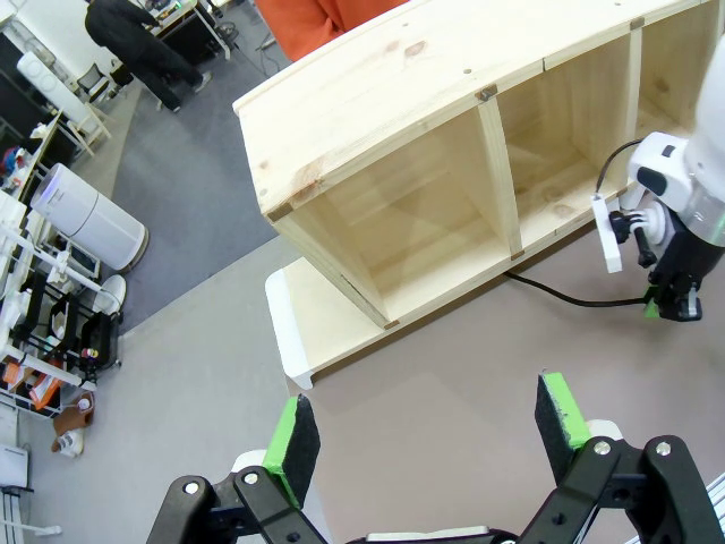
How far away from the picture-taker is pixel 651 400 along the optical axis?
408 mm

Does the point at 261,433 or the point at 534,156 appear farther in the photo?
the point at 261,433

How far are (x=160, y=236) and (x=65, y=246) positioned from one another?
2.766ft

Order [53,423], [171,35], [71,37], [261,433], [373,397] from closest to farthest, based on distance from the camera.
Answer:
[373,397] < [261,433] < [53,423] < [171,35] < [71,37]

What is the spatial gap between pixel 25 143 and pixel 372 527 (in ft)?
16.42

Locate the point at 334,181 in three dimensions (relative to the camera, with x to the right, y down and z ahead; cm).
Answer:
(-2.2, -7.6, 31.8)

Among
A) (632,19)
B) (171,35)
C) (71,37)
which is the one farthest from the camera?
(71,37)

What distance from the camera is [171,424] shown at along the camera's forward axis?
69.84 inches

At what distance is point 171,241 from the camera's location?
2455mm

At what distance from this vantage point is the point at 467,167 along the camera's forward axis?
1.580 ft

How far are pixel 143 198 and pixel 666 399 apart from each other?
11.144 ft

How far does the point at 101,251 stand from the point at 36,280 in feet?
2.03

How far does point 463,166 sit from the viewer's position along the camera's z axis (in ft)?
1.62

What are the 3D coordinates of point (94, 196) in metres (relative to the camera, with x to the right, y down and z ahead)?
(-1.691, -0.514, 2.170)

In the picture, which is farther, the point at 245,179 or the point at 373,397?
the point at 245,179

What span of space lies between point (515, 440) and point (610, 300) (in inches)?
8.91

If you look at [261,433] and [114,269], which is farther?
[114,269]

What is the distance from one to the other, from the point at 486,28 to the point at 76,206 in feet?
8.31

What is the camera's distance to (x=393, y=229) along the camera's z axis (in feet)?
1.97

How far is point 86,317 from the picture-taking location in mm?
2281

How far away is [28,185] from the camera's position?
321.2 centimetres

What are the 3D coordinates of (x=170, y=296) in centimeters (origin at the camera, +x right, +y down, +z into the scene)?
(-111.4, 10.6, 220.4)

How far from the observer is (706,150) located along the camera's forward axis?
207 millimetres
